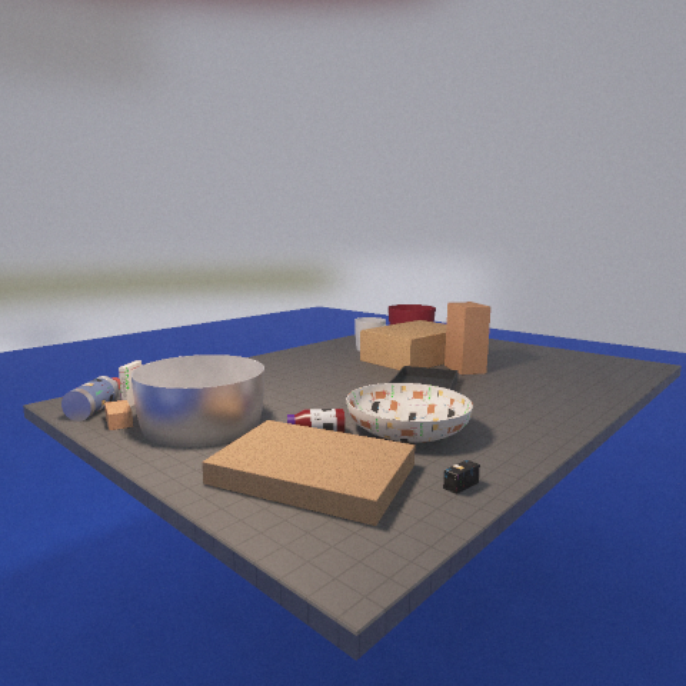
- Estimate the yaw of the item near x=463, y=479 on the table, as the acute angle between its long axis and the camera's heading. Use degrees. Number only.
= 47
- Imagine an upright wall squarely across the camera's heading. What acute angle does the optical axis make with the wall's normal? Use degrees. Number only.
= 12
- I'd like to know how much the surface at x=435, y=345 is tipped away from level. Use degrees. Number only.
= 90
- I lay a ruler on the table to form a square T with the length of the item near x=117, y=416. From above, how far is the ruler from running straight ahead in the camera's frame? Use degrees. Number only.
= 61
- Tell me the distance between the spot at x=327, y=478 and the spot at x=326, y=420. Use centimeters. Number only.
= 22
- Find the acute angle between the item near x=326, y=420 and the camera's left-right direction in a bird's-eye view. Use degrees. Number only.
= 9
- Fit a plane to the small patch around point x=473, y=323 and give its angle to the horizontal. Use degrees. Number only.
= 90
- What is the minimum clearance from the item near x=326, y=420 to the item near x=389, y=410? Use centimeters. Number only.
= 1
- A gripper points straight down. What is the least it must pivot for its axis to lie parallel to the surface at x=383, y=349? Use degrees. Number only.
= 0
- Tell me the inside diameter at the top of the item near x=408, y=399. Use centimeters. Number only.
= 22
